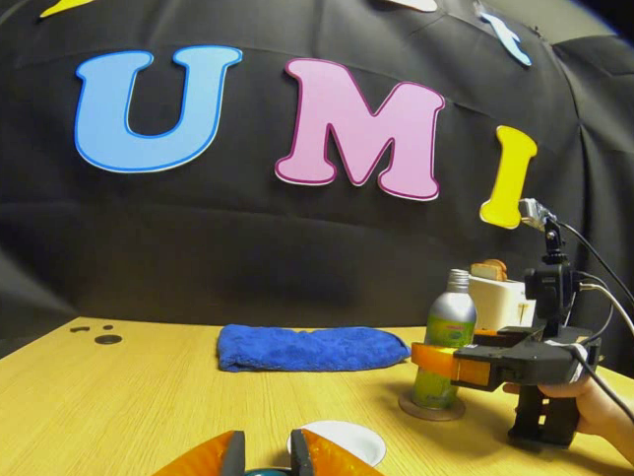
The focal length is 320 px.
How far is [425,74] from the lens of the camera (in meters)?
0.633

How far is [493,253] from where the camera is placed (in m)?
0.734

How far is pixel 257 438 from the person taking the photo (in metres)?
0.243

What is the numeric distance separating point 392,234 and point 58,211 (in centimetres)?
68.8

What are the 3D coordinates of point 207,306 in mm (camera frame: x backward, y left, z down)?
(-581, 219, 152)

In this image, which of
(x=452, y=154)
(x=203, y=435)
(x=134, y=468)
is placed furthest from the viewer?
(x=452, y=154)

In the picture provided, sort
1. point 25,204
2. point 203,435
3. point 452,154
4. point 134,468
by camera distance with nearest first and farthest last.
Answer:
1. point 134,468
2. point 203,435
3. point 25,204
4. point 452,154

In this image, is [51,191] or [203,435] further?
[51,191]

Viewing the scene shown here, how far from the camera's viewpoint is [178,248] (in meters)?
0.549

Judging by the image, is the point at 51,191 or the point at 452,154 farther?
the point at 452,154

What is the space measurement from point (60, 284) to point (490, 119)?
44.03 inches

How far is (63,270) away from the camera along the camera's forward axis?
0.479m

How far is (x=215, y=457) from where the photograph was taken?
0.286 feet

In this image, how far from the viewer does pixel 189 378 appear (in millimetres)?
361

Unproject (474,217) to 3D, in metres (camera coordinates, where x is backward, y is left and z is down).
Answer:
(-0.706, -0.390, -0.072)

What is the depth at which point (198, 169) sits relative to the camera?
53.4 cm

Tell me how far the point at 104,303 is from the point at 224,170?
393mm

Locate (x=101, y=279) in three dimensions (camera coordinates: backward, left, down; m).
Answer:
(-0.512, 0.428, 0.079)

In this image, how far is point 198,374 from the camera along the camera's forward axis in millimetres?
382

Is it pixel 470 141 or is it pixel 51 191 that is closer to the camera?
pixel 51 191

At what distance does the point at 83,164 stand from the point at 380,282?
2.201 feet

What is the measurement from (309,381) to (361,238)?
348mm

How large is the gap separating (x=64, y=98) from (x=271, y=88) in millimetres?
420
